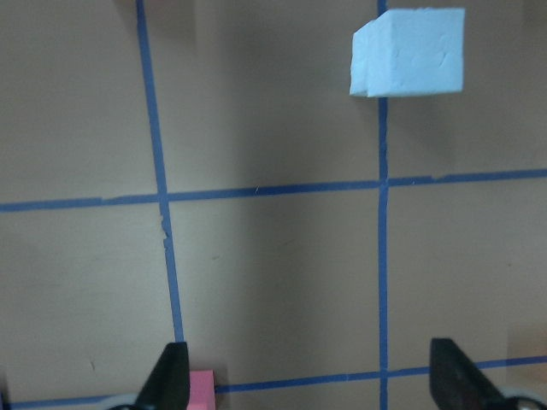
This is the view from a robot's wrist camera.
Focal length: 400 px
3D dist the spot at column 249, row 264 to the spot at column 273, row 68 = 21.2cm
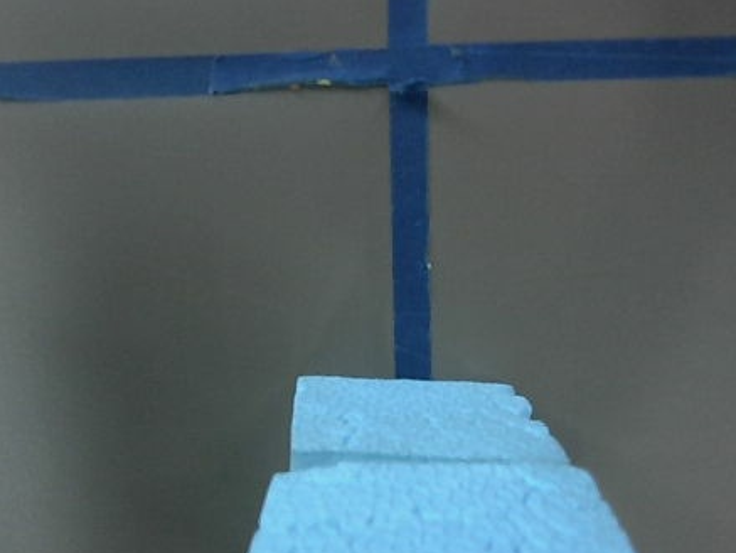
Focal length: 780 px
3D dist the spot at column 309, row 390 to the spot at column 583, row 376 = 7.5cm
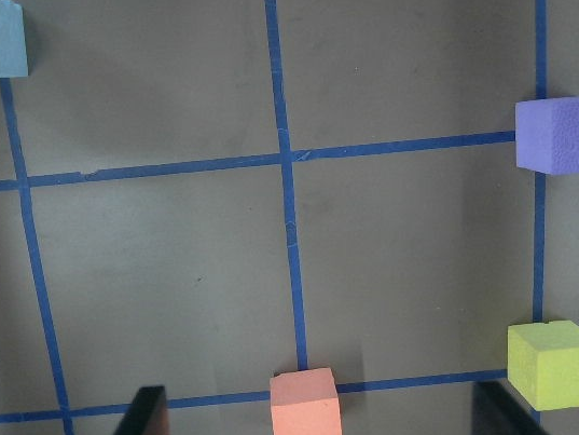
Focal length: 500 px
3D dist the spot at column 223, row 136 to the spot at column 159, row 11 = 12.0cm
